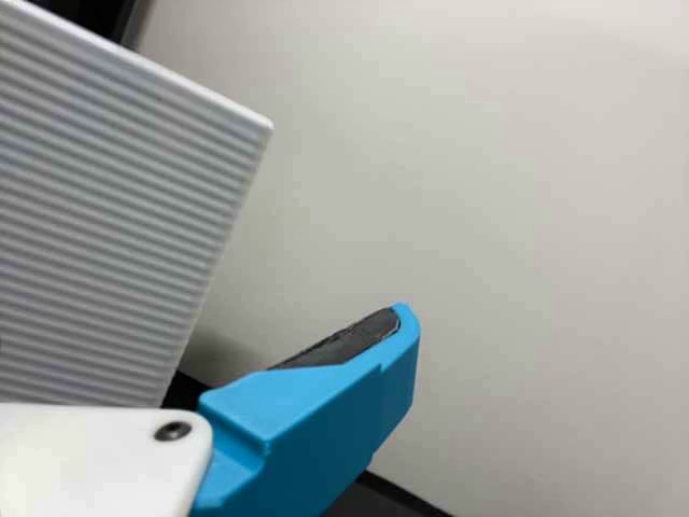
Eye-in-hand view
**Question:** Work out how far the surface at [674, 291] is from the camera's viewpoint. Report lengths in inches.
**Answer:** Its depth is about 33.0 in.

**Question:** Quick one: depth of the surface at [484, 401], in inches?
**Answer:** Roughly 35.5 in.

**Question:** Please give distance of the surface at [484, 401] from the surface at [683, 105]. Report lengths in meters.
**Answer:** They're about 0.611 m apart.

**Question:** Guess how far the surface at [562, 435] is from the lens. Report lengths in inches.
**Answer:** 34.8 in or so.

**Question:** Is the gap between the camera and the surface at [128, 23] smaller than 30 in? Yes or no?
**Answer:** No.

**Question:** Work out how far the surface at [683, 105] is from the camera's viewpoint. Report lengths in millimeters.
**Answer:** Somewhere near 812 mm.

